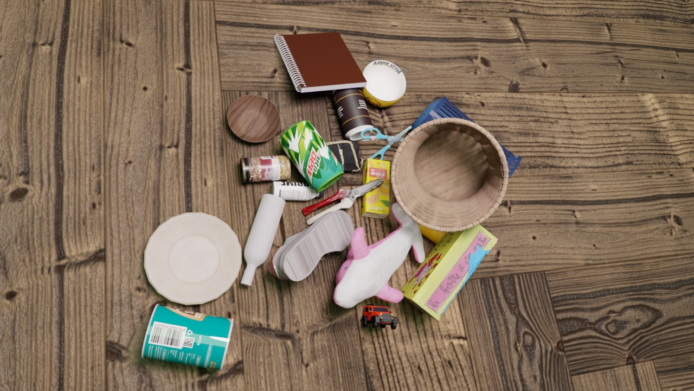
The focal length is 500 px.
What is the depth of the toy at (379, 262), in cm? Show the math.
Edges: (397, 203), (341, 307)
Actual size ≈ 25.5 cm
Apparent size = √((397 - 341)² + (307 - 203)²) = 118 px
Distance from the camera = focal length × actual size / apparent size = 500 × 25.5 / 118 = 108.1 cm
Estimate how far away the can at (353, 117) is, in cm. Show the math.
Edges: (345, 89), (360, 140)
Actual size ≈ 12.7 cm
Apparent size = √((360 - 345)² + (140 - 89)²) = 53 px
Distance from the camera = focal length × actual size / apparent size = 500 × 12.7 / 53 = 119.8 cm
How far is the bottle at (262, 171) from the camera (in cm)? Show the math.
Edges: (241, 170), (290, 167)
Actual size ≈ 10.9 cm
Apparent size = √((290 - 241)² + (170 - 167)²) = 49 px
Distance from the camera = focal length × actual size / apparent size = 500 × 10.9 / 49 = 111.2 cm
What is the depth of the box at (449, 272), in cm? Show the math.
Edges: (480, 225), (418, 307)
Actual size ≈ 22.3 cm
Apparent size = √((480 - 418)² + (307 - 225)²) = 103 px
Distance from the camera = focal length × actual size / apparent size = 500 × 22.3 / 103 = 108.3 cm
